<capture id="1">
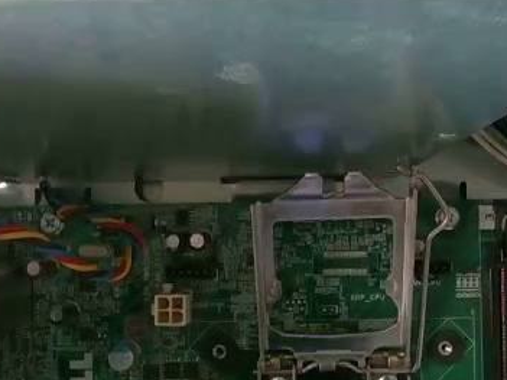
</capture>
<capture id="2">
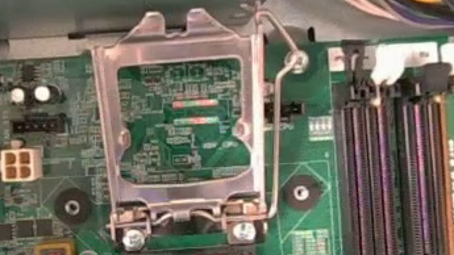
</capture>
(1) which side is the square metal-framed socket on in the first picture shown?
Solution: right
